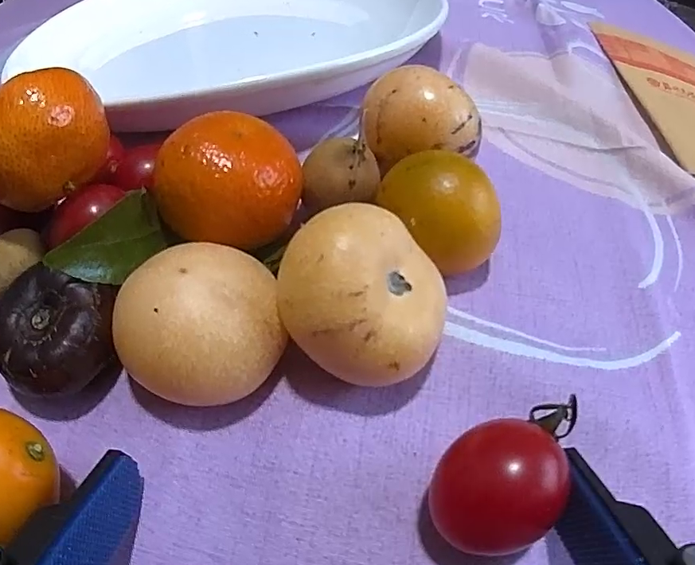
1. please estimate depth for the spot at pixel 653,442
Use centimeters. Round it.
around 11 cm
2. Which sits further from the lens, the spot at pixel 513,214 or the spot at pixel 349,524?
the spot at pixel 513,214
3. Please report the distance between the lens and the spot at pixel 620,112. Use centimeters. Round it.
around 23 cm
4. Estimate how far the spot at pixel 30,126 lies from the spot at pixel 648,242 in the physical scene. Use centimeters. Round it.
around 21 cm
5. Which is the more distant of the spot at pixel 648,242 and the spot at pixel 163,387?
the spot at pixel 648,242
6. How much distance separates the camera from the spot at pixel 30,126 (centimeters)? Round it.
around 11 cm
